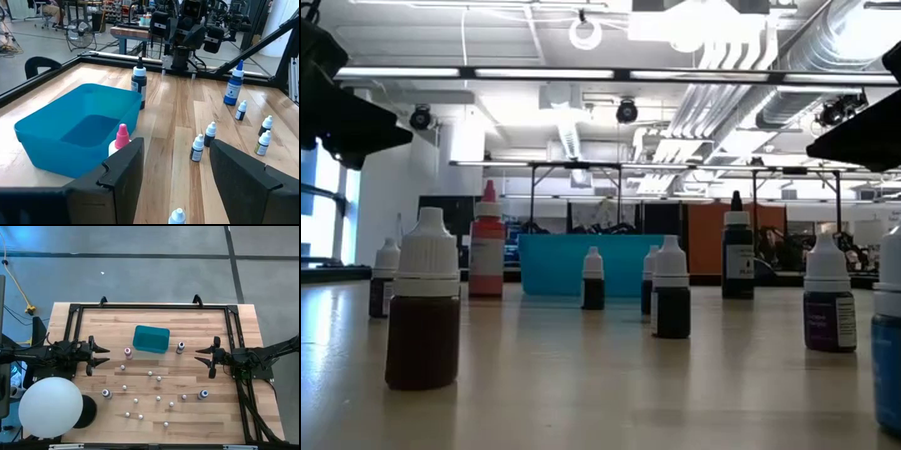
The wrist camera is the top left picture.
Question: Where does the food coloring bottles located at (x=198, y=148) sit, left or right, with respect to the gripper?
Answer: right

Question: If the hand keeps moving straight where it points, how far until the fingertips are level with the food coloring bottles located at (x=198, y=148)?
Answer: Roughly 18.8 centimetres ahead of the tips.

